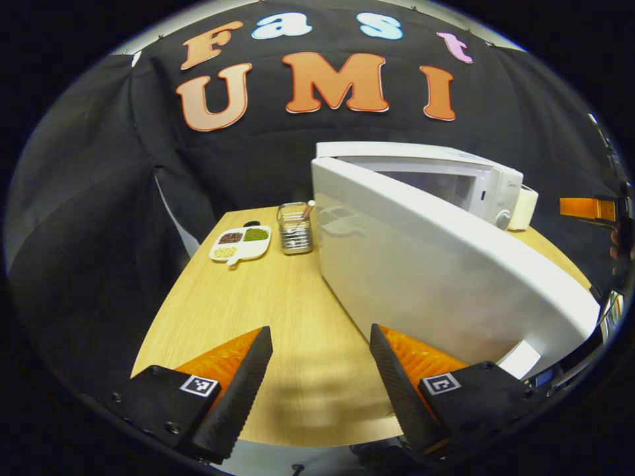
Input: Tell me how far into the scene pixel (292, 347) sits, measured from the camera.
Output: Estimated at 28.2 cm.
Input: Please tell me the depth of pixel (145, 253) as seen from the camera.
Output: I'd estimate 65.9 cm.
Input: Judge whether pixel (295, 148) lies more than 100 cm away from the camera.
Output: no
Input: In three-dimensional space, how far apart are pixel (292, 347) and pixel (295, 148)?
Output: My estimate is 70.4 cm.
